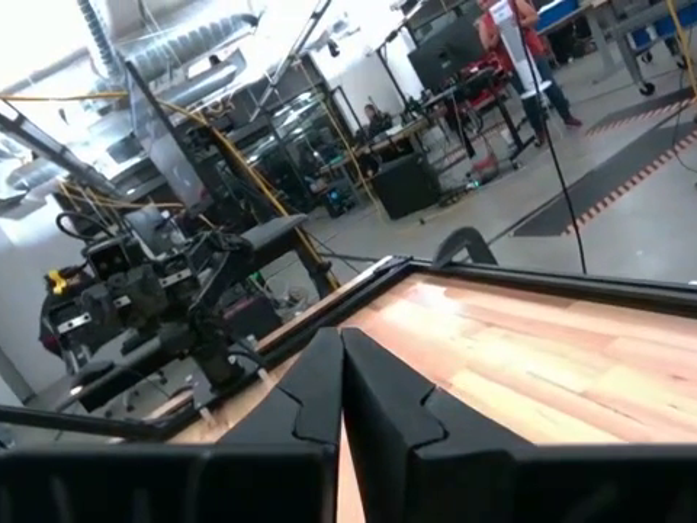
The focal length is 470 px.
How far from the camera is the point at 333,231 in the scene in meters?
5.282

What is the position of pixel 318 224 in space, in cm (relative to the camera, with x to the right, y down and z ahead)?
(-36.9, -44.1, 563.9)

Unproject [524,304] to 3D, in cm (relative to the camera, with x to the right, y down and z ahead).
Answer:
(19.7, 4.8, 55.1)

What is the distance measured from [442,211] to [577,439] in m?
4.435

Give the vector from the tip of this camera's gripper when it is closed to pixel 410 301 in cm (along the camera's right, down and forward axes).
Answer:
(9.2, 4.1, 62.0)

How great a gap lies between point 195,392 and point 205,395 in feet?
0.143

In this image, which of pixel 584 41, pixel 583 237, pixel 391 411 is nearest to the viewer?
pixel 391 411

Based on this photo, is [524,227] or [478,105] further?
[478,105]

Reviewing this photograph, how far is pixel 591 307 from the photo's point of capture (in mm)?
482

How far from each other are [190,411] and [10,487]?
0.753 metres

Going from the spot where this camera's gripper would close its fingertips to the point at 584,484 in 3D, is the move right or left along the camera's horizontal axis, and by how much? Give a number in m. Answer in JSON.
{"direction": "right", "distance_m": 0.019}

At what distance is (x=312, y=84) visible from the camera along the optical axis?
532.0 centimetres

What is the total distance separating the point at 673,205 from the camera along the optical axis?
251.1 centimetres

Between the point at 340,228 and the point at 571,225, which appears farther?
the point at 340,228

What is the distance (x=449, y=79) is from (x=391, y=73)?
0.865m

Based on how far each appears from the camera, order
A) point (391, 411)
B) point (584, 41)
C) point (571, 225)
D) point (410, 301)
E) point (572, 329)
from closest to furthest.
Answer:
1. point (391, 411)
2. point (572, 329)
3. point (410, 301)
4. point (571, 225)
5. point (584, 41)

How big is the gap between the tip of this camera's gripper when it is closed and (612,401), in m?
0.327

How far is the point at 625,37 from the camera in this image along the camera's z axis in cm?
452.7

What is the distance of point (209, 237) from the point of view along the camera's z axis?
86.6cm

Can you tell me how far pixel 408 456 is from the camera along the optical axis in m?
0.064

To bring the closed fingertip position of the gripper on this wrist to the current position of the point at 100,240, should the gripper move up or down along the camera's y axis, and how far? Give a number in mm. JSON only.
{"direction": "up", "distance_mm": 47}

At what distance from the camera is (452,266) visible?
721mm

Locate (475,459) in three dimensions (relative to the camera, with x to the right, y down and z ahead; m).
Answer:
(0.013, 0.020, 0.049)

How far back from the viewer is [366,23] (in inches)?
207.28

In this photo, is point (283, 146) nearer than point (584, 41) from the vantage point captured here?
Yes

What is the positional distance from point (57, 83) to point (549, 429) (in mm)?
4878

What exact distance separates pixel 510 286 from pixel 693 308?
218mm
